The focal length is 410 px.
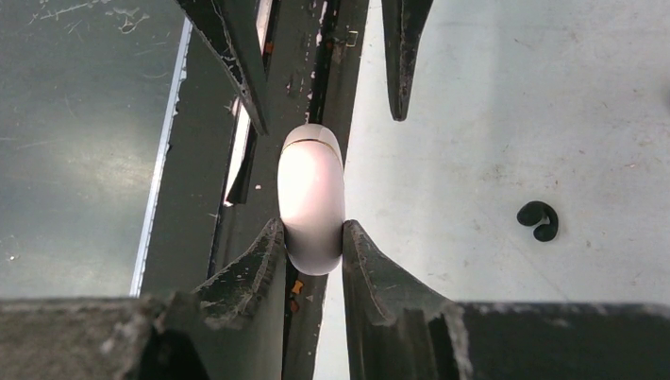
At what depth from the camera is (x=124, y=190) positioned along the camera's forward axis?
1.127ft

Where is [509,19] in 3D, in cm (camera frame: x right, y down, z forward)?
(12.7, -12.5, 29.8)

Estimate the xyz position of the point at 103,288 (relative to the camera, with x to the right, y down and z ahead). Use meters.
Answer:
(-0.196, 0.083, 0.335)

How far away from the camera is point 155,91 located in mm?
350

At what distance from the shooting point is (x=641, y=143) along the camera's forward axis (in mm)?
270

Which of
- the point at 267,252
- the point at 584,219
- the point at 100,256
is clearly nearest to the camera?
the point at 267,252

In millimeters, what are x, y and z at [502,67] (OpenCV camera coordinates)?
(120, -88, 295)

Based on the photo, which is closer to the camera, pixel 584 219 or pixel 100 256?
pixel 584 219

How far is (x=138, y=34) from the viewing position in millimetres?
362

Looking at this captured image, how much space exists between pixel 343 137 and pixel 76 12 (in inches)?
11.79

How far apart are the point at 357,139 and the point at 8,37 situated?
0.383 metres

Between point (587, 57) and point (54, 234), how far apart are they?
1.484ft

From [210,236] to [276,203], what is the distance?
0.060 metres

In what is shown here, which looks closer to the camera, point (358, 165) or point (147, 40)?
point (358, 165)

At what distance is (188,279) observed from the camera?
1.048ft

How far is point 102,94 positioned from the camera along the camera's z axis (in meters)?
0.362

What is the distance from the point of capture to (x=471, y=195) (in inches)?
11.34

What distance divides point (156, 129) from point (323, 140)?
10.14 inches

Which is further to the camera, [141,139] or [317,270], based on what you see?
[141,139]

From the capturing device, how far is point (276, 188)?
31.7 centimetres

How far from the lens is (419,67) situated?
30.7 centimetres

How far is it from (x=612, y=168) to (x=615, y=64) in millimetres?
72

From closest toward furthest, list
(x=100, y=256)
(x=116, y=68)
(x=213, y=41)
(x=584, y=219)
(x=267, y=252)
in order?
(x=267, y=252)
(x=213, y=41)
(x=584, y=219)
(x=100, y=256)
(x=116, y=68)
